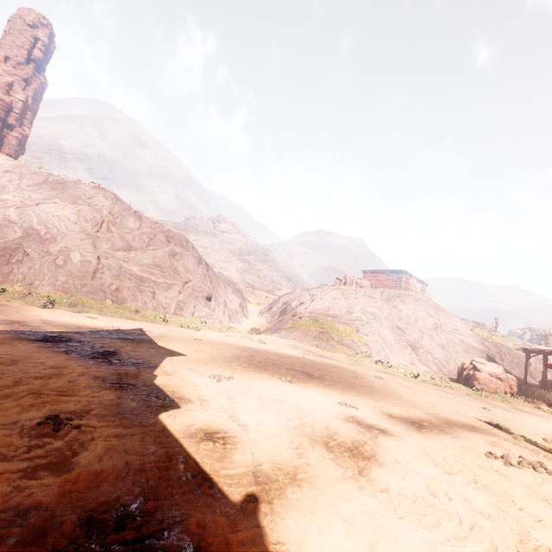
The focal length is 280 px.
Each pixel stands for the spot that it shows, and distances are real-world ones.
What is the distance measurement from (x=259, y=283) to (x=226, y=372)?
5199 centimetres

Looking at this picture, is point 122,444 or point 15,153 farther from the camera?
point 15,153

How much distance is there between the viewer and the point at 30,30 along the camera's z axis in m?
44.5

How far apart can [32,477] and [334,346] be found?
21.5 meters

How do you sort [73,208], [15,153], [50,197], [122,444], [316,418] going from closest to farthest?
[122,444] → [316,418] → [73,208] → [50,197] → [15,153]

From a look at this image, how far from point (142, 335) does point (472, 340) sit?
31.6m

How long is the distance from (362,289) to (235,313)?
15.9m

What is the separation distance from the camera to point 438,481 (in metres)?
3.99

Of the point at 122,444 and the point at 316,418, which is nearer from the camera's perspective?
the point at 122,444

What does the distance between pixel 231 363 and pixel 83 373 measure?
523 centimetres

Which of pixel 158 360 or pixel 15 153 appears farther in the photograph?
pixel 15 153

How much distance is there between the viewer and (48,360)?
627cm

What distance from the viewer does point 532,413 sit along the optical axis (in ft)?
43.8

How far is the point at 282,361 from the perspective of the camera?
13406 millimetres

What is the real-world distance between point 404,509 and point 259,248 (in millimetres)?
66823

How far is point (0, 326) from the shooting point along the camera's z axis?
8703 mm

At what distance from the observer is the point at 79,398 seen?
4.59 m

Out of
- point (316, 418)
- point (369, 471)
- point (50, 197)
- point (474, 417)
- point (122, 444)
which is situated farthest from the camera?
point (50, 197)

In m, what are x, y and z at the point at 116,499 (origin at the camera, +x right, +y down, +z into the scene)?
(-1.52, 2.12, 2.62)

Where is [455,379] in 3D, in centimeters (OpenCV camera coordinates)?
(1469, 842, 2255)

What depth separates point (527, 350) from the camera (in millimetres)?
21938

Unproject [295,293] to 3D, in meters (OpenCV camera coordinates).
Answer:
(2.76, 2.51, 39.22)

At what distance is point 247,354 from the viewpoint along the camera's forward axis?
13.5 metres
